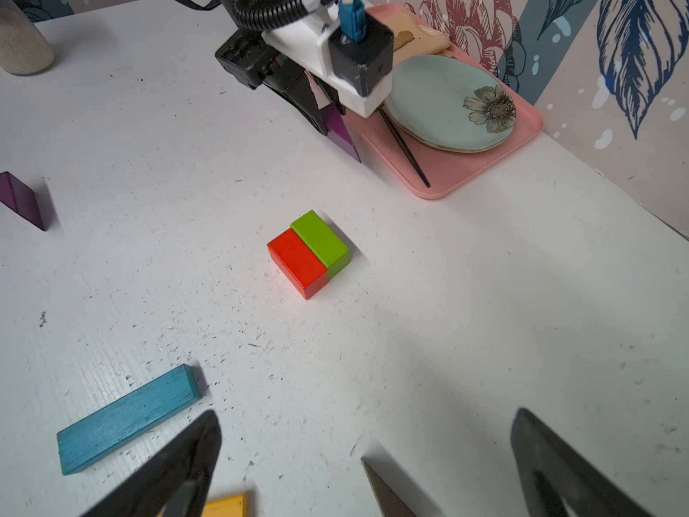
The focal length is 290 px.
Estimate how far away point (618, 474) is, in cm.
25.4
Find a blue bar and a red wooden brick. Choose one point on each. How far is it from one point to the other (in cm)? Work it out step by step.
Blue bar: pixel (107, 429), depth ≈ 21.9 cm
Red wooden brick: pixel (292, 255), depth ≈ 28.2 cm
Gap across the image ≈ 17.3 cm
Depth gap = 28.2 - 21.9 = 6.3 cm
Straight-line distance = √(gap across the image² + depth gap²) = √(17.3² + 6.3²) = 18.4 cm
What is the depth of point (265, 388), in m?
0.255
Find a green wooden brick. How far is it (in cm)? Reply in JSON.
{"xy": [327, 246], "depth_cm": 29.0}
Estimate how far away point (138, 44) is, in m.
0.448
